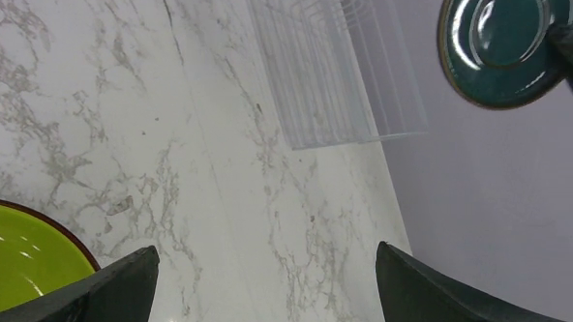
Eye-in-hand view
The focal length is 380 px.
### Would lifting the teal plate located at (500, 35) straight up in the picture leave it on the right side of the image?
Yes

### Starting from the centre of the picture, which direction leads toward the green plate located at (2, 257), right or left?
Left

### Starting from the centre of the picture, which direction leads toward the green plate located at (2, 257), left or right?
Left

